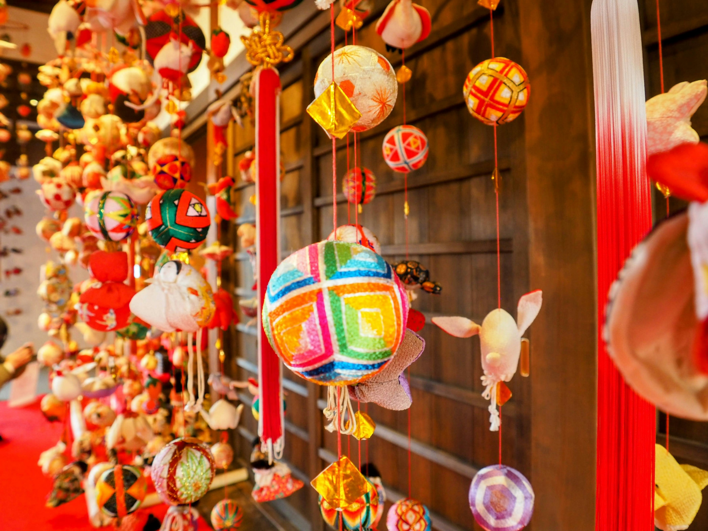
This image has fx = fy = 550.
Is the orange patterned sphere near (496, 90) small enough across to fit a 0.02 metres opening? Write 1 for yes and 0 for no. 0
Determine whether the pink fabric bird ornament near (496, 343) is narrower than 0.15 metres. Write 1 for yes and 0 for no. 1
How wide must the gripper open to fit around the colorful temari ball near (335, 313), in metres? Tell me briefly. About 0.068 metres across.
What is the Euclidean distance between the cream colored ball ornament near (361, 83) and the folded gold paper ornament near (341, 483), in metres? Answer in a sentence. The distance is about 0.246 metres.
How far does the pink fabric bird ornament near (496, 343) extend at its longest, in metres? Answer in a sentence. It's about 0.094 metres long.
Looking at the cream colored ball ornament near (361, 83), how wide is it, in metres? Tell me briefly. Around 0.052 metres, I'd say.
